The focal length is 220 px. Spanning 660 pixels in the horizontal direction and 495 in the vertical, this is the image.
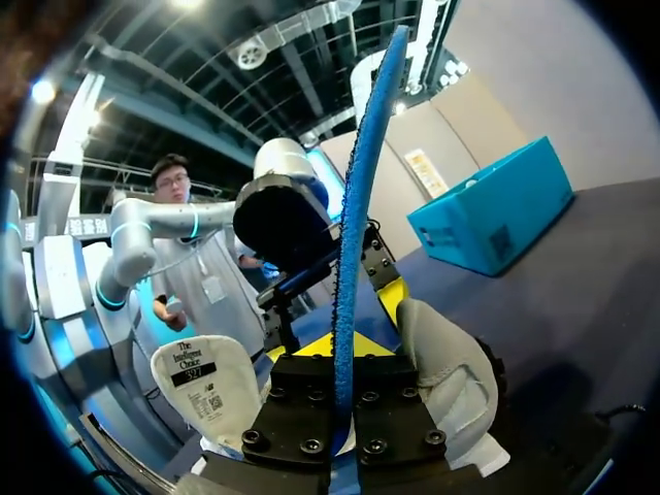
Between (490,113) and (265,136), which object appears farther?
(265,136)

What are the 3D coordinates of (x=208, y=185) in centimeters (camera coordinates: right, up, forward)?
(-369.7, 186.3, 486.6)

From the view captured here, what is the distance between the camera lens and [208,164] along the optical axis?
4.452m

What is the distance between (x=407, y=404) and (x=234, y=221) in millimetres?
169

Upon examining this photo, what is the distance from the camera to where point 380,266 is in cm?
15.7

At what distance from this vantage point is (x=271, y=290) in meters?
0.201

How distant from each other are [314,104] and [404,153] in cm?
401.7

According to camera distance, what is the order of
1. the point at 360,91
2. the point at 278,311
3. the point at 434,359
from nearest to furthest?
the point at 434,359 → the point at 278,311 → the point at 360,91

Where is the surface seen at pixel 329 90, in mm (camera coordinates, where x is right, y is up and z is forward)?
(-390, 4168, 4393)

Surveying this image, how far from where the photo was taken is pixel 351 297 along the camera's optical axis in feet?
0.225

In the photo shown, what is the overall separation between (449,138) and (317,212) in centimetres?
248.0

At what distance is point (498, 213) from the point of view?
0.265 meters

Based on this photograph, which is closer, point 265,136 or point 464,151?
point 464,151

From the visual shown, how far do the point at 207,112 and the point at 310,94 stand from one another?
2.487 meters

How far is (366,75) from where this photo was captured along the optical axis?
3.629 metres

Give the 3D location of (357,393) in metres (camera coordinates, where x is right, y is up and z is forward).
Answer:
(0.005, -0.053, 0.070)

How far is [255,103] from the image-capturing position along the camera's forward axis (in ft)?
12.406

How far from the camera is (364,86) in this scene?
3.904 meters

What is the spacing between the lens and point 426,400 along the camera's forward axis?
7.1 cm

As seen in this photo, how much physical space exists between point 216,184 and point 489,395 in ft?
21.306

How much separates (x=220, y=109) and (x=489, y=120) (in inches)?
190.47

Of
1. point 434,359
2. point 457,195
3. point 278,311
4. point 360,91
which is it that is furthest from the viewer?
point 360,91

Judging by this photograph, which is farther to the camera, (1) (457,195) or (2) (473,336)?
(1) (457,195)
